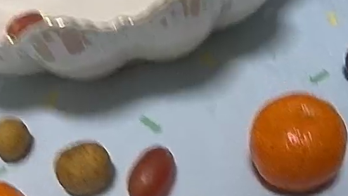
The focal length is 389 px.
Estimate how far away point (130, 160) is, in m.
0.20
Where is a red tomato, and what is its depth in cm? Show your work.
Location: (150, 174)
Endpoints: (133, 167), (172, 187)
Apparent span = sqrt((172 - 133)**2 + (187 - 167)**2) = 44 px
Real span ~ 2.0 cm
Distance = focal length * real span / apparent span = 389 * 2.0 / 44 = 17.7 cm
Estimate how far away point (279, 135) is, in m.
0.16
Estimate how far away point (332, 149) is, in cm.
15.4
